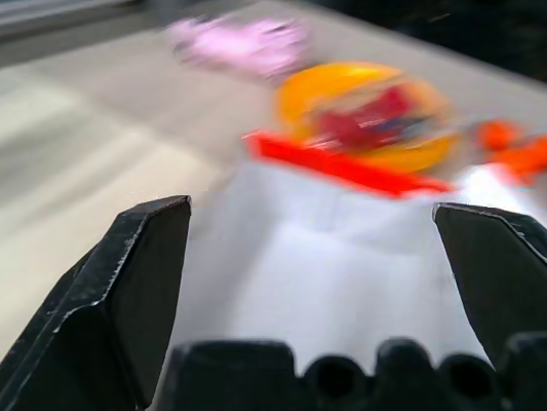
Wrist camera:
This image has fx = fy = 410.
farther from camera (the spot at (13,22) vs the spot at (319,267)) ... The spot at (13,22)
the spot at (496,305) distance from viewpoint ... 0.08 m
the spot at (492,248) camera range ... 0.08 m
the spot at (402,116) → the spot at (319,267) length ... 0.20 m
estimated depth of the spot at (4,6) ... 0.39 m
